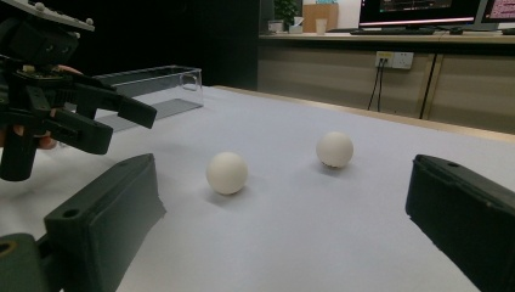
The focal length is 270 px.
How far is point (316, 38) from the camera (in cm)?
155.3
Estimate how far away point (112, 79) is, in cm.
46.2
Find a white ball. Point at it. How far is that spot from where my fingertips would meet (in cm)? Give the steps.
Where the fingertips would meet: at (277, 161), depth ~ 11.2 cm
White ball: at (227, 169), depth ~ 23.6 cm
Ahead = object depth - fingertip depth = 23.6 - 11.2 = 12.4 cm
Right of the fingertips ~ -3.5 cm
Down from the fingertips ~ 1.5 cm
Straight-line distance = sqrt(ahead**2 + right**2 + down**2) = sqrt(12.4**2 + (-3.5)**2 + 1.5**2) = 13.0 cm
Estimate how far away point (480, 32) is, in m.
1.359
